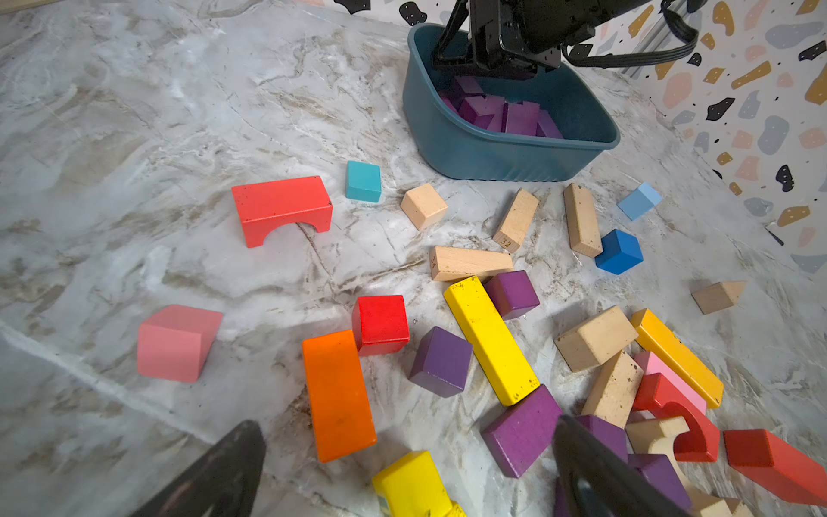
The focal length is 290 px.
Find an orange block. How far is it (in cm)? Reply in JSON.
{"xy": [340, 406], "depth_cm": 14.7}
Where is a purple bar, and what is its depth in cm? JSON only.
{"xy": [518, 437], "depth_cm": 18.7}
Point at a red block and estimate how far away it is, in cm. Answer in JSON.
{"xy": [274, 203], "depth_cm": 18.8}
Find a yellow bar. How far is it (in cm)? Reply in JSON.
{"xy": [504, 363], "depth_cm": 20.7}
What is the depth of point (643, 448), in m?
0.22
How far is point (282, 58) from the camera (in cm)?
30.5
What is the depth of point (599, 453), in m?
0.08
